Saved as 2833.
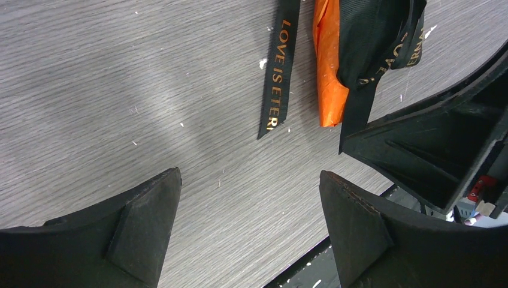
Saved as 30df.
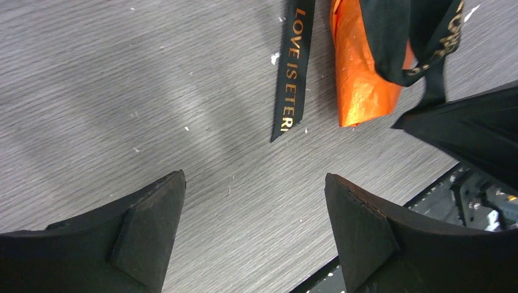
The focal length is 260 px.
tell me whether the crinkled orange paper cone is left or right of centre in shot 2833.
right
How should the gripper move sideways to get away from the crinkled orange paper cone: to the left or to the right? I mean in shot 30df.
left
